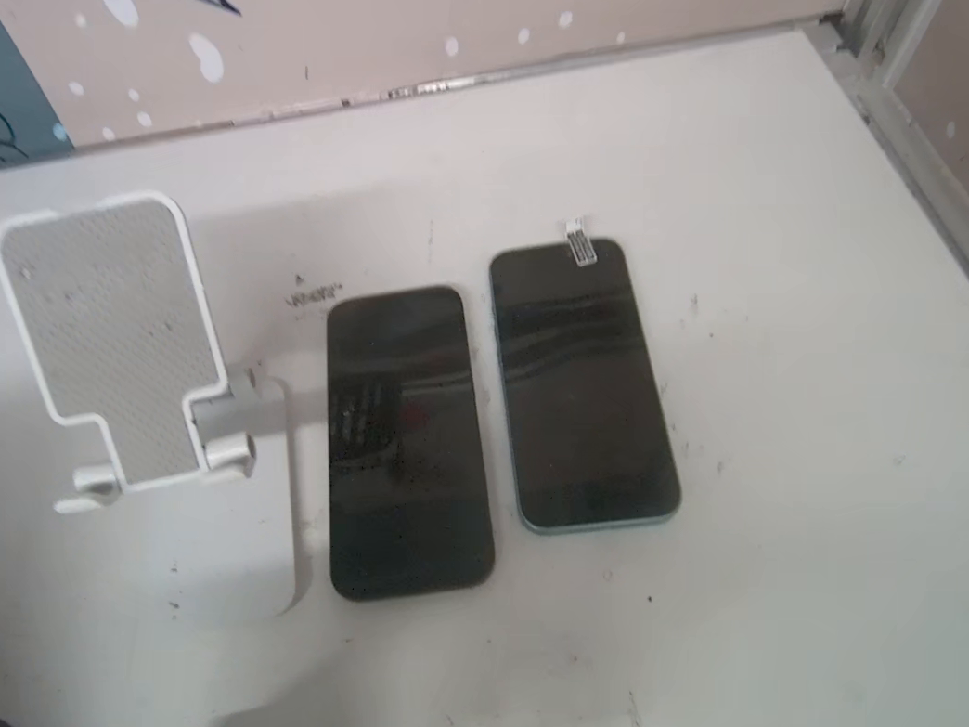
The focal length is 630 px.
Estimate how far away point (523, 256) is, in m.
0.332
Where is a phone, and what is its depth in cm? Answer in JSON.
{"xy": [410, 533], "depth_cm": 27.4}
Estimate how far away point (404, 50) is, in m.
0.428
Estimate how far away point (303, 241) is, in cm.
36.4
